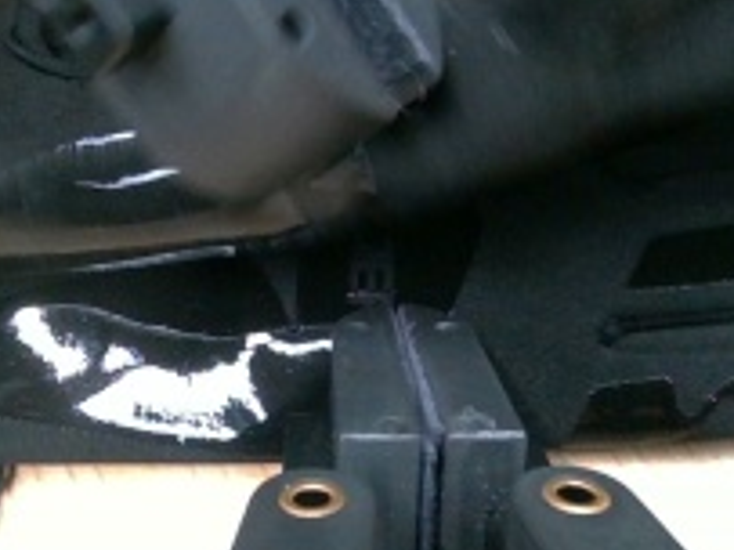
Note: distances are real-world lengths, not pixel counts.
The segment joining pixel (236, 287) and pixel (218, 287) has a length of 0.003 m.
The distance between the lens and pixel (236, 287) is 0.122 m.
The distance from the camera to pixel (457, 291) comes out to 0.121 m.
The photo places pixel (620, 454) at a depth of 0.110 m.
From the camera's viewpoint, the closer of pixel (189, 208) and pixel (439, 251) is pixel (189, 208).
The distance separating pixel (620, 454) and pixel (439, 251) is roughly 0.039 m.
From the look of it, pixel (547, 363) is 0.115 m from the camera.
